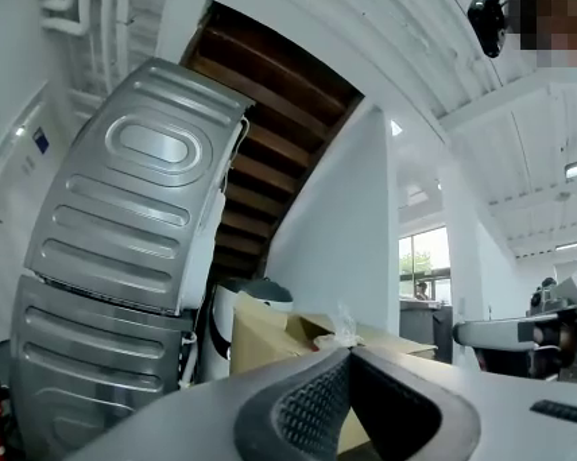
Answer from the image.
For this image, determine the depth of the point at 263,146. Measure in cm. 158 centimetres
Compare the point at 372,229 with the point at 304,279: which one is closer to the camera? the point at 372,229
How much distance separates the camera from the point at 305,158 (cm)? 172 centimetres
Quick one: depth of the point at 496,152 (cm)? 139 centimetres
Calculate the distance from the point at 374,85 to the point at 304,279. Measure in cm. 151 centimetres
